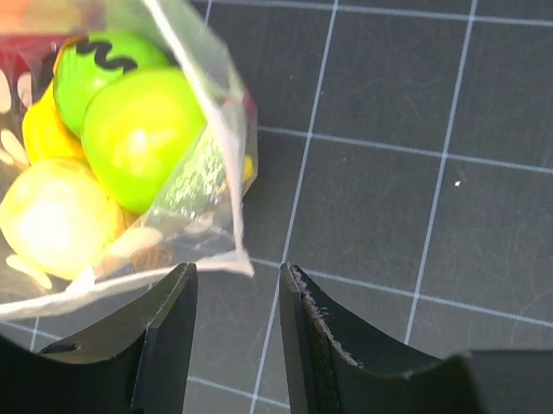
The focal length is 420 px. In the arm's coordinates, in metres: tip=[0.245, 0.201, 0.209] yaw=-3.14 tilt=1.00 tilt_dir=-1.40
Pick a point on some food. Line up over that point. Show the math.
Food: pixel (146, 119)
Going straight down, the gripper lands at: (301, 272)
Error right in the image ≈ -0.056 m
Error up in the image ≈ 0.075 m
Image right, in the arm's axes = (cos(yaw), sin(yaw)) = (cos(-3.14), sin(-3.14)) = (-1.000, -0.002)
Image up, in the arm's axes = (-sin(yaw), cos(yaw)) = (0.002, -1.000)
Move = error right · image right + error up · image up = -0.056 · (-1.000, -0.002) + 0.075 · (0.002, -1.000) = (0.056, -0.075) m
Target = tip + move = (0.245, 0.201) + (0.056, -0.075) = (0.301, 0.126) m
Length of the move = √(0.056² + (-0.075)²) = 0.094 m
Lined up before moving (within 0.02 m)? 0.094 ≥ 0.02, so no
